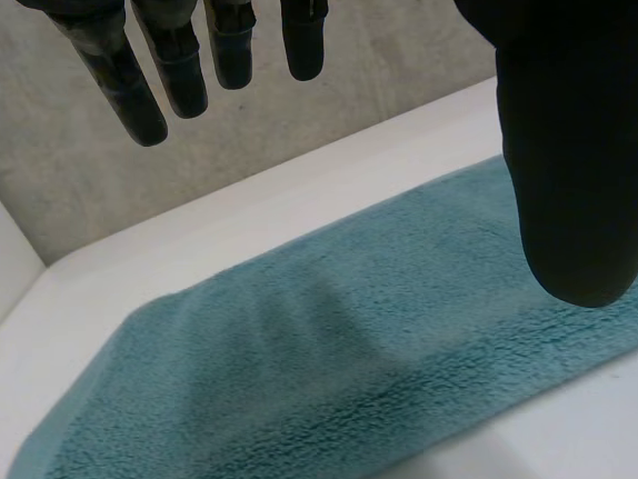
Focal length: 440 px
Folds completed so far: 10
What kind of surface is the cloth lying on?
A smooth white surface

What is the distance between the camera and the point at (319, 383)?
About 225 mm

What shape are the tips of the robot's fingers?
The fingertips are rounded.

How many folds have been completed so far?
10 folds

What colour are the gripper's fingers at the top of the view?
Black

How far is the towel @ (295, 380) from me, looking through this camera?
About 233 mm

